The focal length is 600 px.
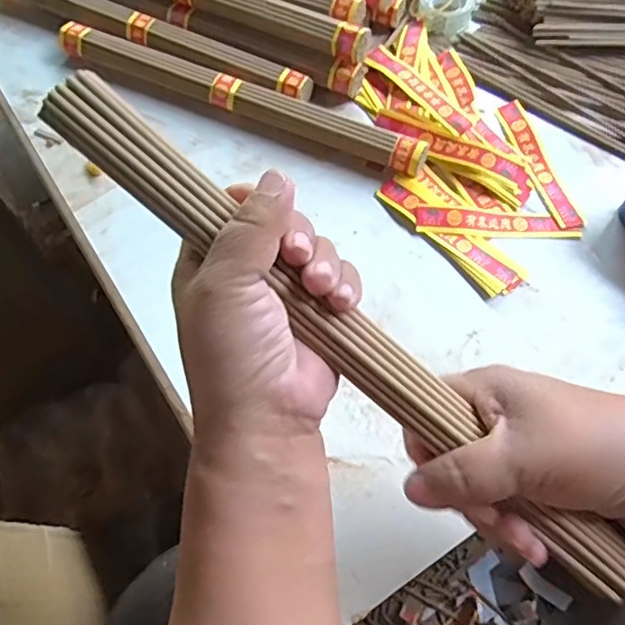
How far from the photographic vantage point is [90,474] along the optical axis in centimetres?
69.5

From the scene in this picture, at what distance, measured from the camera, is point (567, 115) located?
0.467 metres

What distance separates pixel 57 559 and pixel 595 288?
0.412 metres

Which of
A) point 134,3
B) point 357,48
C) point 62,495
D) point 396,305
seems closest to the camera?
point 396,305

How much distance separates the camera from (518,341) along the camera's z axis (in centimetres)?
38.7

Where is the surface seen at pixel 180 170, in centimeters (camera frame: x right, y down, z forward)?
(-5.5, -5.9, 24.7)

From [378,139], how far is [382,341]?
0.769 feet

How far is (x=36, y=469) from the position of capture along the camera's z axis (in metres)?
0.682

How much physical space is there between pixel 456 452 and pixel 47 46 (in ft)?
1.611

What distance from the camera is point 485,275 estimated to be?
0.402 m

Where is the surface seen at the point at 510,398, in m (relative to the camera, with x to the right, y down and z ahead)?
(0.084, 0.036, 0.253)

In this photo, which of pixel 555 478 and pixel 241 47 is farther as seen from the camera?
pixel 241 47

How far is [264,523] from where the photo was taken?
0.232 meters

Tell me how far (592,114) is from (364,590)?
1.274 feet

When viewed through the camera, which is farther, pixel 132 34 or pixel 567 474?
pixel 132 34

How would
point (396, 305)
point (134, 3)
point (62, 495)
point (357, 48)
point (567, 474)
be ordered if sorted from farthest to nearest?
point (62, 495) → point (134, 3) → point (357, 48) → point (396, 305) → point (567, 474)

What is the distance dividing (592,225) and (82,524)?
600 mm

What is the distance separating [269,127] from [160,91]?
9.9 cm

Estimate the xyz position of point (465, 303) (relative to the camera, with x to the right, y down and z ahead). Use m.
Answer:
(0.103, -0.006, 0.400)

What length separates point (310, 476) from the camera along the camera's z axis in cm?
24.7

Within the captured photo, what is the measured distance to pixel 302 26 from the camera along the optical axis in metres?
0.471

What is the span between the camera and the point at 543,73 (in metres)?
0.482
